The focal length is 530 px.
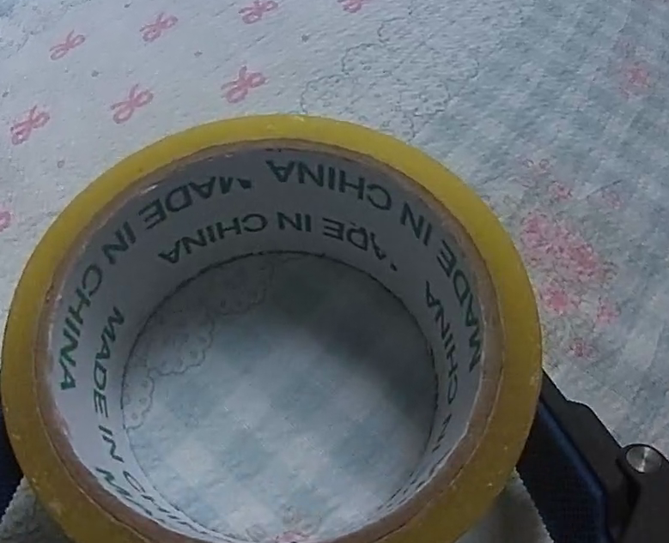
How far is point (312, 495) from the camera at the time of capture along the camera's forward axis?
0.108 metres

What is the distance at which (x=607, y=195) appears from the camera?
0.475 feet

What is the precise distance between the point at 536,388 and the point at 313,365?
0.179 feet

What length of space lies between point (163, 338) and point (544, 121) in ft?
0.435

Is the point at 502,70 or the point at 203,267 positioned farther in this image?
the point at 502,70

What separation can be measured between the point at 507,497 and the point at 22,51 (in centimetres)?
22.3

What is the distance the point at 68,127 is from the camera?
153mm

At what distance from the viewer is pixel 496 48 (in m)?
0.173

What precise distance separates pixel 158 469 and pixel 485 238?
0.278ft

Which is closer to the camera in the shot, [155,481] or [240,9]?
[155,481]

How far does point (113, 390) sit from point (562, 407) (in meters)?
0.094

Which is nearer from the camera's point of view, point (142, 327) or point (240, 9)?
point (142, 327)

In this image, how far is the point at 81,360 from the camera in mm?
94

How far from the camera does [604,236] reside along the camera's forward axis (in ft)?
0.453

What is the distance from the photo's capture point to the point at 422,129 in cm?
15.5

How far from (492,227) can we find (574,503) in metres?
0.053

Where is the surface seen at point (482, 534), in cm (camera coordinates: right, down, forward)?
(3.4, 5.9, 10.3)

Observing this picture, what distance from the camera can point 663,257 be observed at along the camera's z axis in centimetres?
13.5

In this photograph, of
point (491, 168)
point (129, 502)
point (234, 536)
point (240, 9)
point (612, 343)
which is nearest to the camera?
point (129, 502)

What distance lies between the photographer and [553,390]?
0.305 ft

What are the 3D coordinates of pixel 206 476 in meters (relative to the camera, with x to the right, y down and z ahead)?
(-0.027, 0.046, 0.109)

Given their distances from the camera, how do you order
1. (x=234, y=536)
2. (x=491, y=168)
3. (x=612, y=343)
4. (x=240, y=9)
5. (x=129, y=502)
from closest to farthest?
(x=129, y=502) → (x=234, y=536) → (x=612, y=343) → (x=491, y=168) → (x=240, y=9)

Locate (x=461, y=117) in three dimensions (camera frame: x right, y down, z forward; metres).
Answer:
(0.041, -0.047, 0.157)
